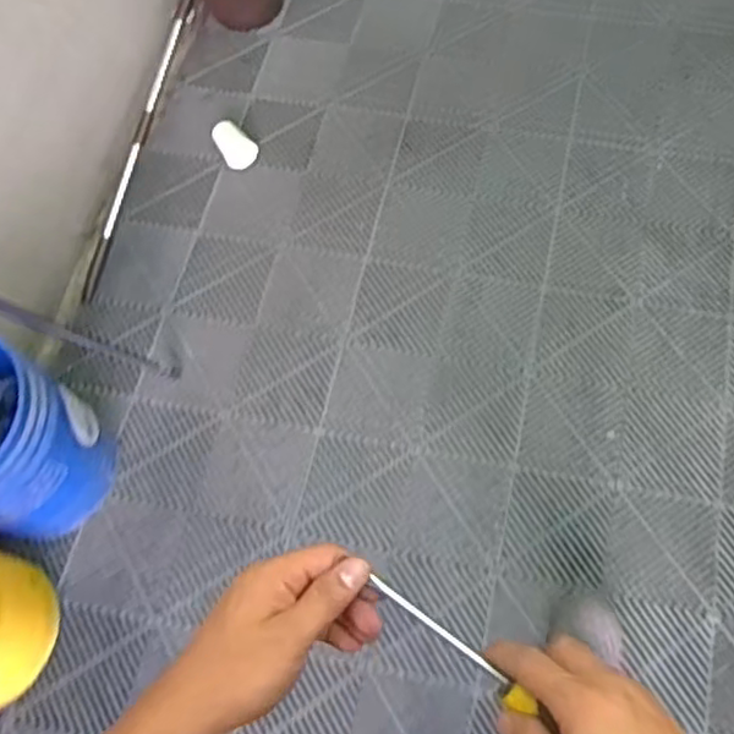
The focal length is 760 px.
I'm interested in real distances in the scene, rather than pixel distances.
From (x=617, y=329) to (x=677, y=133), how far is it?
538mm

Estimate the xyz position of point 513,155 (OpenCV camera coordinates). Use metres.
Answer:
(0.352, -0.504, 1.736)

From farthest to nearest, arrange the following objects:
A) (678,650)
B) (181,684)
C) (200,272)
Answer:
(200,272)
(678,650)
(181,684)

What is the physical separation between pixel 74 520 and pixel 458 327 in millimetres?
852

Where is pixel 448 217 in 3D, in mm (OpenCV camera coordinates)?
(194, -347, 1707)

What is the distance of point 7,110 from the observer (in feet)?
5.046

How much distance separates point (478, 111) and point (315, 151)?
41.1 cm

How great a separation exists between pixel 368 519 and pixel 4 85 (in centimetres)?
108.2

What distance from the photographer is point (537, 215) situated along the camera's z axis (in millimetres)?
1665

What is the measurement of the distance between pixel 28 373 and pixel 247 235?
0.621m

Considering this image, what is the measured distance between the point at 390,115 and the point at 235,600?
1.577 metres

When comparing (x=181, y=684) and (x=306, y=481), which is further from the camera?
(x=306, y=481)

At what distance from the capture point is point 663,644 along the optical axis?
1.332m

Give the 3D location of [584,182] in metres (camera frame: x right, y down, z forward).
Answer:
(0.509, -0.430, 1.679)

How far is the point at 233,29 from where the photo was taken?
201.7 cm

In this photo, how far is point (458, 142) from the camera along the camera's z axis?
177.3 cm

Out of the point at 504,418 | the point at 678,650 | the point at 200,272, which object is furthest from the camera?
the point at 200,272

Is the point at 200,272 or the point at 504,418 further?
the point at 200,272

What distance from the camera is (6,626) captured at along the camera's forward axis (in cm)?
141.0

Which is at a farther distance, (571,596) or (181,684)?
(571,596)

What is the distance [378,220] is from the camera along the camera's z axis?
1729mm

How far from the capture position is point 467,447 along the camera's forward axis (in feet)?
5.020

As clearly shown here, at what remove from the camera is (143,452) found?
5.428ft
